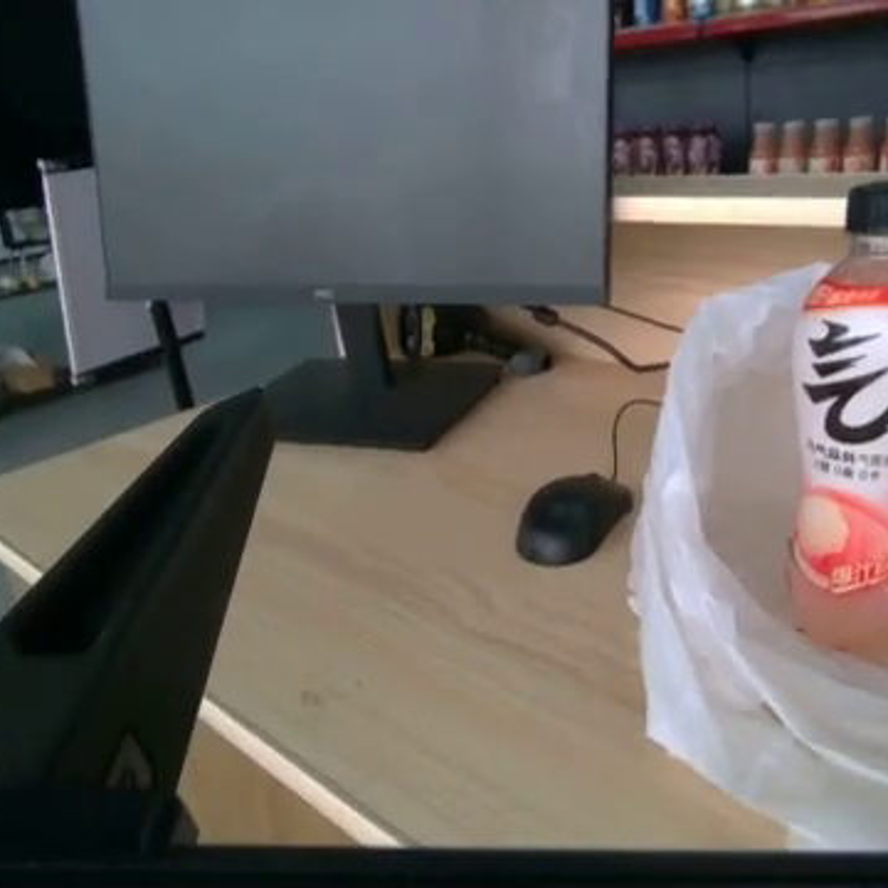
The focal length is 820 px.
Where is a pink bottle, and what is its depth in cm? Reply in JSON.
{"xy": [876, 329], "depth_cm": 32.0}
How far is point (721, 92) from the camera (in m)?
2.032
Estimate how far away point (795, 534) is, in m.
0.391
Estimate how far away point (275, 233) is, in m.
0.682
